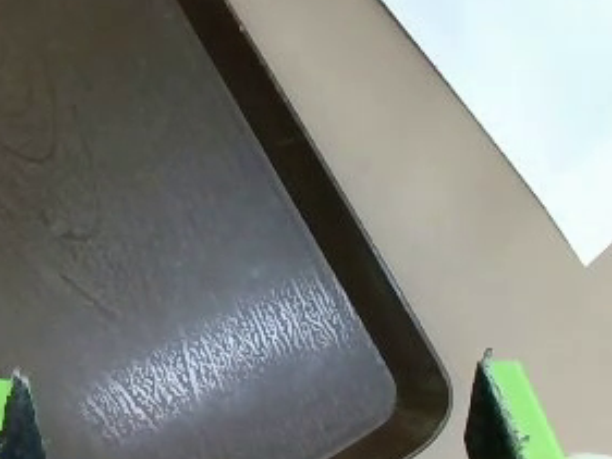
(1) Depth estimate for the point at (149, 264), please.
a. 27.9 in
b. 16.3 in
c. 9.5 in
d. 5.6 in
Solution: b
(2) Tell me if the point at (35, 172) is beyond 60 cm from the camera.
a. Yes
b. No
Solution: b
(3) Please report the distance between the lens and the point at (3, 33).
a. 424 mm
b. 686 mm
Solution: a
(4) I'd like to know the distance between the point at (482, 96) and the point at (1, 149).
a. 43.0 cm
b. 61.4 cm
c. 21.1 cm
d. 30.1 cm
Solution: d
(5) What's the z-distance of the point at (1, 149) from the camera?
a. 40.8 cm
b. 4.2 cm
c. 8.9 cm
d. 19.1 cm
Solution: a
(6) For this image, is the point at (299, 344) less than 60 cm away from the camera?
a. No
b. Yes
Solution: b
